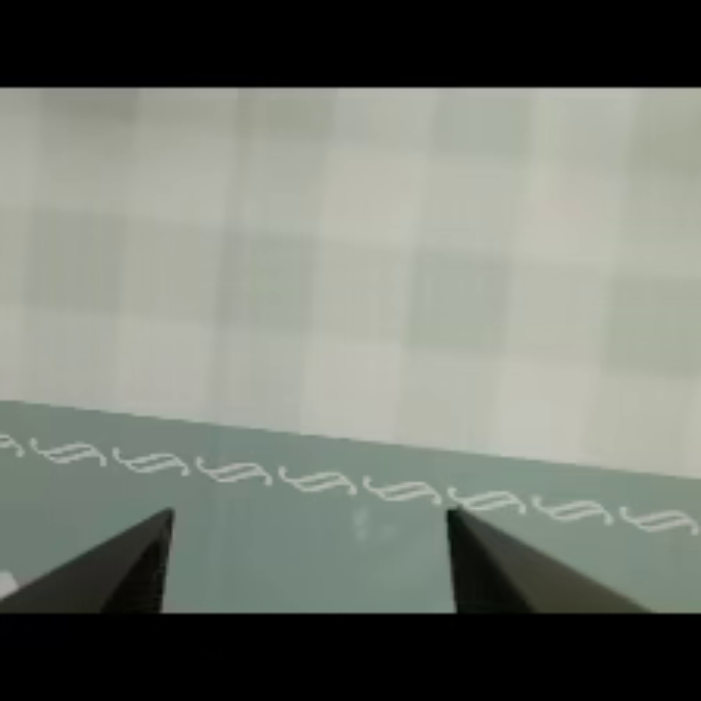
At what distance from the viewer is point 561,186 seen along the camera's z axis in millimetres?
297

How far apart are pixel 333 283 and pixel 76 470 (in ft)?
0.450

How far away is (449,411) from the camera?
12.00 inches

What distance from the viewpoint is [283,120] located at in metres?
0.298

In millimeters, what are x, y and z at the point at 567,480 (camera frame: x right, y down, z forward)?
(112, 39, 305)

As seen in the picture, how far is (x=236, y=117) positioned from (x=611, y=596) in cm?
23.8

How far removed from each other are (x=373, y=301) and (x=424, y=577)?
12.0cm

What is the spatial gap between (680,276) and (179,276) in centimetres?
20.9

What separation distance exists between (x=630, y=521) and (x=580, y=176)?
0.479 feet

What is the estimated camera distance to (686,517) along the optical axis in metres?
0.304

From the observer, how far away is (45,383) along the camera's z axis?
0.309 metres

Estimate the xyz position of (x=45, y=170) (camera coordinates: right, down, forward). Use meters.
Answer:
(-0.109, -0.092, 0.303)

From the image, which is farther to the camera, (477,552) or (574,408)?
(574,408)

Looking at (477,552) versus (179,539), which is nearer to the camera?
(477,552)

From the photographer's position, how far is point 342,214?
0.986ft

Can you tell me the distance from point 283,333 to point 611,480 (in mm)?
152

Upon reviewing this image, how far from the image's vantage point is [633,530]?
305 millimetres

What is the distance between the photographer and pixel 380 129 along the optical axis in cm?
29.8

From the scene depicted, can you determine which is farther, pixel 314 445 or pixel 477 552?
pixel 314 445

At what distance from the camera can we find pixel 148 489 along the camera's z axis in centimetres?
31.0

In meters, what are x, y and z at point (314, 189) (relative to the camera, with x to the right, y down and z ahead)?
(0.004, -0.084, 0.300)
